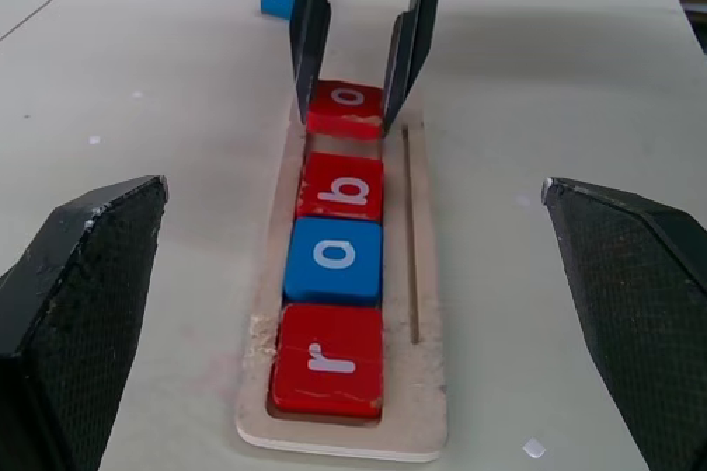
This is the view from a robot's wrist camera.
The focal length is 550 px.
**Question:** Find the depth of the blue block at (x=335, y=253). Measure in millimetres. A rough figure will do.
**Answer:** Approx. 186 mm

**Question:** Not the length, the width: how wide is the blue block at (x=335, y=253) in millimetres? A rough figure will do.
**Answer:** Approx. 31 mm

